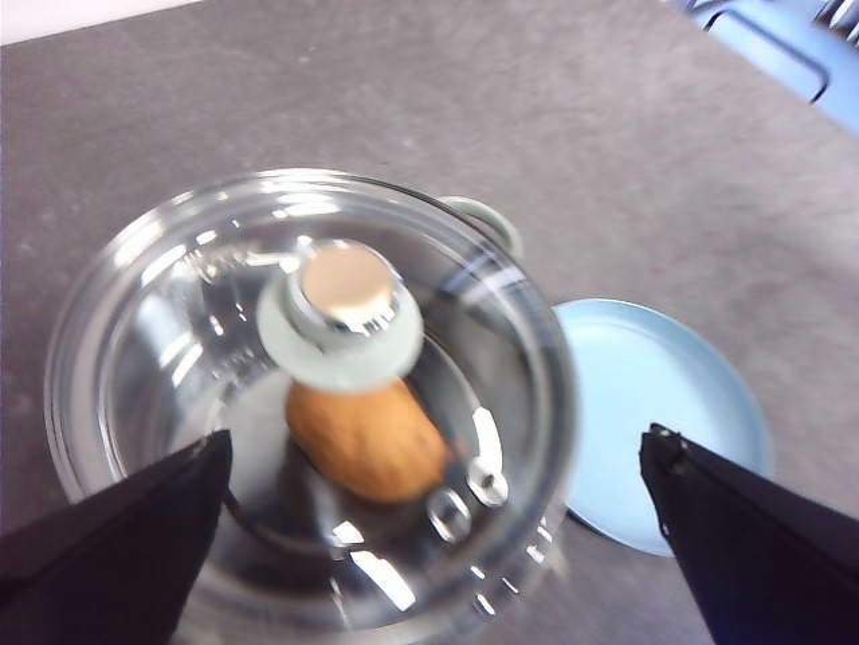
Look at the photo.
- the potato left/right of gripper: Left.
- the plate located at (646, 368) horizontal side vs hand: Right.
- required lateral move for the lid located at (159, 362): Left.
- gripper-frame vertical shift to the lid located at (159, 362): Down: 2.2 inches.
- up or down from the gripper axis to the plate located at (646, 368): Down.
